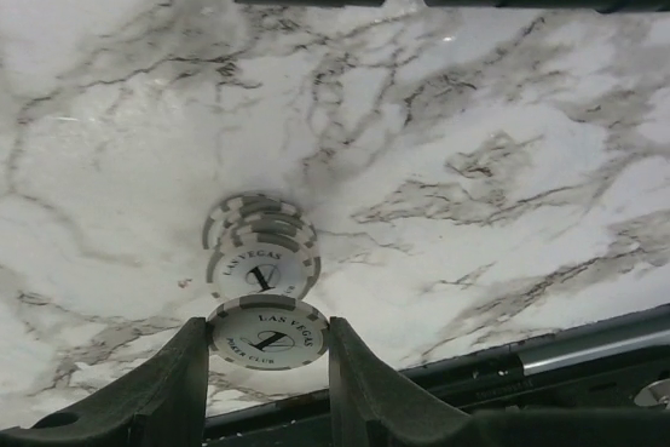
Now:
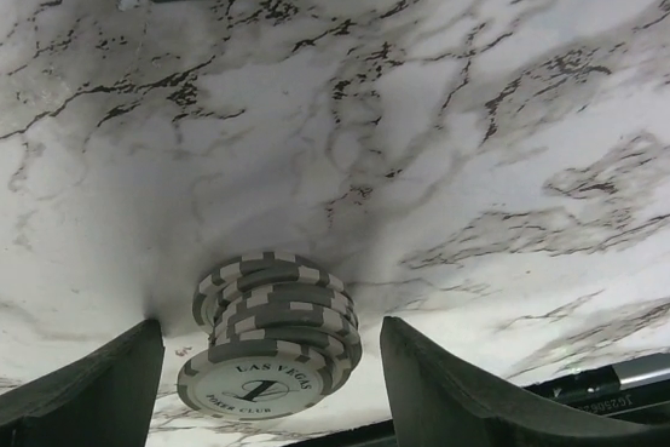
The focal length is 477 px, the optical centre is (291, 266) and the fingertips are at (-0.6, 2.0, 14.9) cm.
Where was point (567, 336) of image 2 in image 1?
[475, 306]
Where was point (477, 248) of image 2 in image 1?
[404, 211]
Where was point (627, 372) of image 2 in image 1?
[529, 358]
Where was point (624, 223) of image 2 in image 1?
[501, 202]
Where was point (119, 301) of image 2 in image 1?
[148, 225]
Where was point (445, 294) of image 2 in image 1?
[383, 251]
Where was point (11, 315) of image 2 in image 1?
[65, 228]
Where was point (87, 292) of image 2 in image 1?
[127, 215]
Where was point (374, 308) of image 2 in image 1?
[332, 256]
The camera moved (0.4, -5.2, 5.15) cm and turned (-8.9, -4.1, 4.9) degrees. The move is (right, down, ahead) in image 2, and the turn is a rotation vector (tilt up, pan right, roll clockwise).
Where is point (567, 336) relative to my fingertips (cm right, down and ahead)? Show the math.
Same point in image 1: (475, 306)
Lens distortion: small
Without the rotation = (475, 306) rotated by (8.9, 4.1, -4.9) degrees = (515, 214)
Shift in y = 214 − 336 = -122 px
Pixels from centre = 214 − 266 = -52 px
Depth = (focal length × move down − pixels from centre × move ahead) ÷ shift = (477 × (-5.2) − (-52) × 5.15) ÷ (-122) = (-2480.4 − (-267.8)) ÷ (-122) = -2212.6 ÷ (-122) = 18.1 cm
Right of the camera = (x − centre x) × depth ÷ focal length = (567 − 291) × 18.1 ÷ 477 = 10.5 cm
Down from the camera = (y − centre y) × depth ÷ focal length = (336 − 266) × 18.1 ÷ 477 = 2.7 cm
Offset = (right, down, depth) − fingertips = (10.5, 2.7, 18.1) − (-0.6, 2.0, 14.9) = (11.1, 0.7, 3.2) cm
Would closing now pinch that exact spot? no
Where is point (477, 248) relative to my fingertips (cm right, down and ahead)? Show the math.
Same point in image 1: (404, 211)
Lens distortion: small
Without the rotation = (404, 211) rotated by (8.9, 4.1, -4.9) degrees = (436, 120)
Shift in y = 120 − 248 = -128 px
Pixels from centre = 120 − 266 = -146 px
Depth = (focal length × move down − pixels from centre × move ahead) ÷ shift = (477 × (-5.2) − (-146) × 5.15) ÷ (-128) = (-2480.4 − (-751.9)) ÷ (-128) = -1728.5 ÷ (-128) = 13.5 cm
Right of the camera = (x − centre x) × depth ÷ focal length = (477 − 291) × 13.5 ÷ 477 = 5.3 cm
Down from the camera = (y − centre y) × depth ÷ focal length = (248 − 266) × 13.5 ÷ 477 = -0.5 cm
Offset = (right, down, depth) − fingertips = (5.3, -0.5, 13.5) − (-0.6, 2.0, 14.9) = (5.9, -2.5, -1.4) cm
Would closing now pinch that exact spot? no
